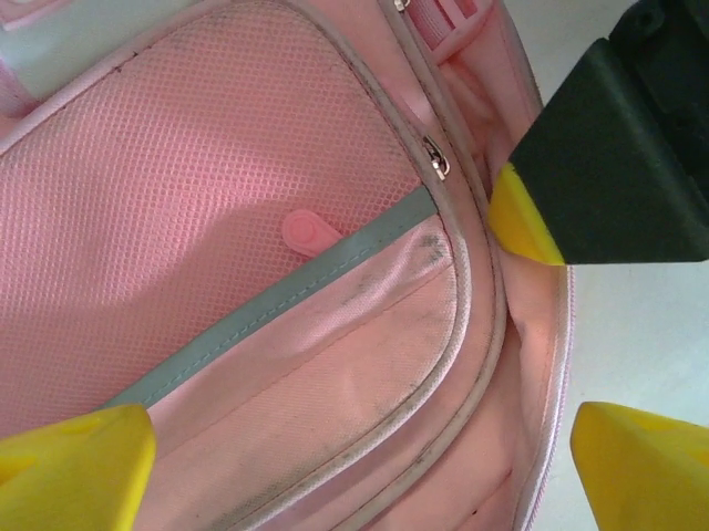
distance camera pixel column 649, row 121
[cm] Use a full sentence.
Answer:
The range from the camera to pixel column 649, row 121 is 10.1 centimeters.
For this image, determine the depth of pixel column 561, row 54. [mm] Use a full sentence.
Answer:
Relative to the camera, pixel column 561, row 54 sits at a depth of 229 millimeters.
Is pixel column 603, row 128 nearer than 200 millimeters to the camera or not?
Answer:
Yep
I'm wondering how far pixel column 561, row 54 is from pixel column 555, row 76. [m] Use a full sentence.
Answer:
Pixel column 555, row 76 and pixel column 561, row 54 sit about 0.013 meters from each other.
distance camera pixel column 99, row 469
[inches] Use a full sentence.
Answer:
Seen from the camera, pixel column 99, row 469 lies at a depth of 3.0 inches.
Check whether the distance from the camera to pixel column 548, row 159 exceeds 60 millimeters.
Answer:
Yep
